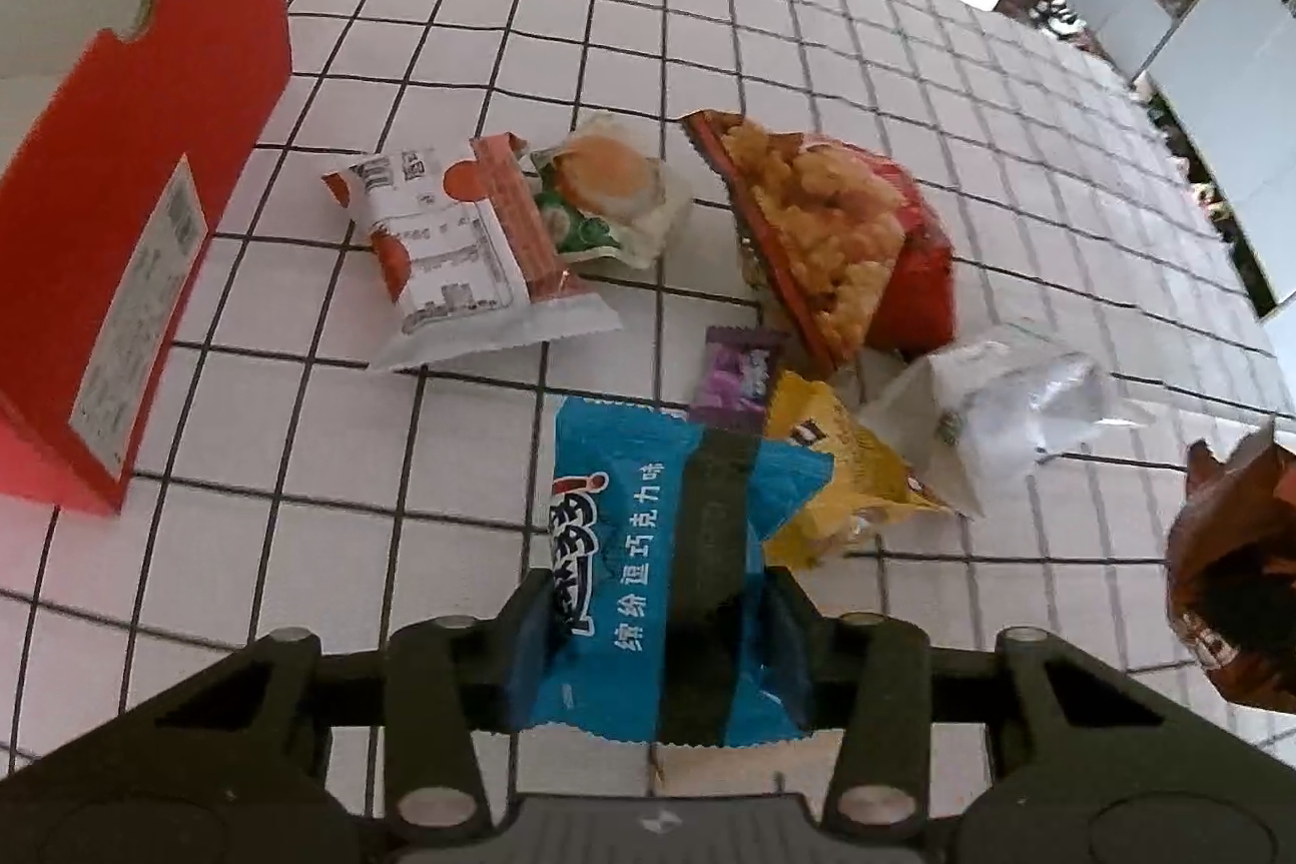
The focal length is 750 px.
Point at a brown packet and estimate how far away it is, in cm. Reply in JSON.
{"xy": [1258, 506], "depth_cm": 14.2}
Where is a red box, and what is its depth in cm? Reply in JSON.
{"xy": [17, 369], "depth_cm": 11.8}
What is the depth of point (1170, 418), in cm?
30.3
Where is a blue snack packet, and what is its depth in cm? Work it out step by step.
Position in the image: (663, 510)
Edges: (660, 740), (696, 423)
Apparent span = √((696 - 660)² + (740 - 423)²) = 319 px
Actual span ≈ 5.8 cm
Depth = focal length · actual span / apparent span = 750 · 5.8 / 319 = 13.6 cm
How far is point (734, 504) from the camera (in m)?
0.134
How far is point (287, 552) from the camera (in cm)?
18.6
